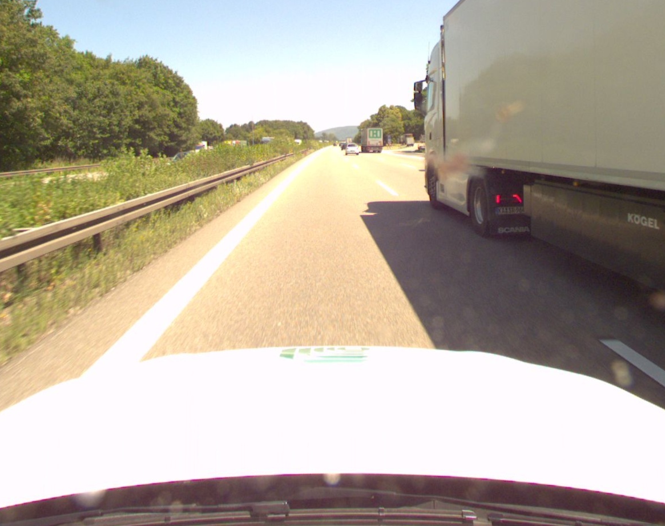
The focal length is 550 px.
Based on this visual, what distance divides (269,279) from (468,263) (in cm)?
256

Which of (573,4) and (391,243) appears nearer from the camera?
(573,4)

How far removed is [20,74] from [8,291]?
47902 mm

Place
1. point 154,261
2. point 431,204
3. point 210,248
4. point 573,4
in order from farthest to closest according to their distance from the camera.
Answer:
point 431,204, point 210,248, point 154,261, point 573,4

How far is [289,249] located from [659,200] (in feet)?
15.3

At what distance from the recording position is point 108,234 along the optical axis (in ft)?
28.6

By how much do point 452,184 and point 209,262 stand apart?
17.7 ft

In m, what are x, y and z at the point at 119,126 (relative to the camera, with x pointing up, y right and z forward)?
(16.47, -26.31, 65.80)

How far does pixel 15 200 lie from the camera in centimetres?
683

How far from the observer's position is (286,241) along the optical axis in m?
8.83

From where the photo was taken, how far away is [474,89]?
28.4ft

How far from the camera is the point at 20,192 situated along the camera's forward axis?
6.86 metres

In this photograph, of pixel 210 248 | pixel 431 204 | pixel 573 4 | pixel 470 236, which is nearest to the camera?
pixel 573 4

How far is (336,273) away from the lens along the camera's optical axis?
22.0 feet

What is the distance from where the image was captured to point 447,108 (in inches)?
426

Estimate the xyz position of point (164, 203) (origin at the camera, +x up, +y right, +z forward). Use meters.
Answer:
(1.08, -3.09, 10.13)

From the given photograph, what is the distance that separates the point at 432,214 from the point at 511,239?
13.4 feet

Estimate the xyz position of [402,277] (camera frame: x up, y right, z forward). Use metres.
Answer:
(-0.13, 0.78, 6.44)

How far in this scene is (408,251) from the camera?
7.93 metres

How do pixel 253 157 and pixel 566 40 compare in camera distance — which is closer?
pixel 566 40

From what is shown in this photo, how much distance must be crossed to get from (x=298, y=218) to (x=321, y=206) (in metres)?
2.16

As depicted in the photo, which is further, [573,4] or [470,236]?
[470,236]

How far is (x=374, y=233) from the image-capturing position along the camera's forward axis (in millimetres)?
9508
